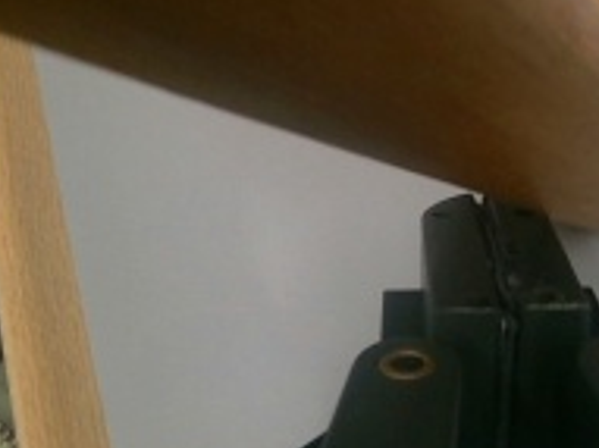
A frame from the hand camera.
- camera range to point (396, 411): 0.064 m
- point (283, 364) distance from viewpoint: 0.150 m
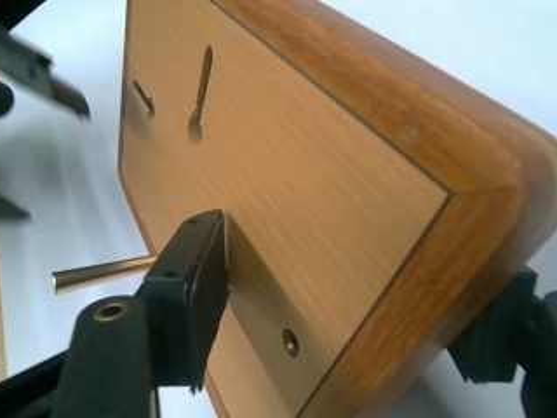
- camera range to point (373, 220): 0.060 m
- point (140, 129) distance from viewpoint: 0.167 m
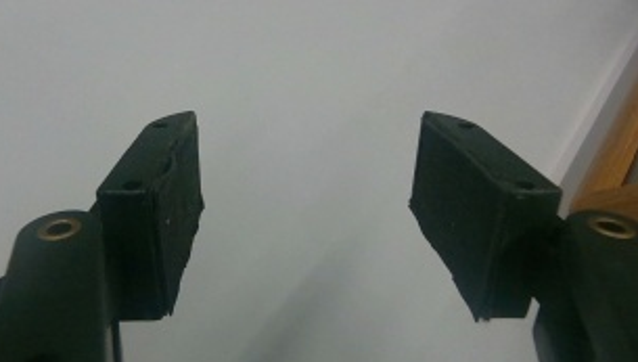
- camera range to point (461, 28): 0.252 m
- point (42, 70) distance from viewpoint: 0.193 m
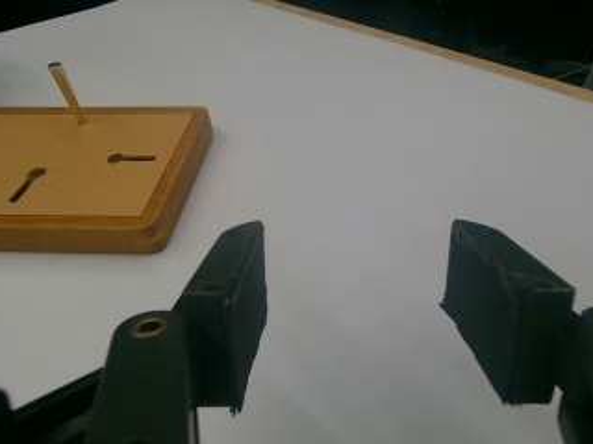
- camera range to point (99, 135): 0.274 m
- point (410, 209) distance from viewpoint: 0.238 m
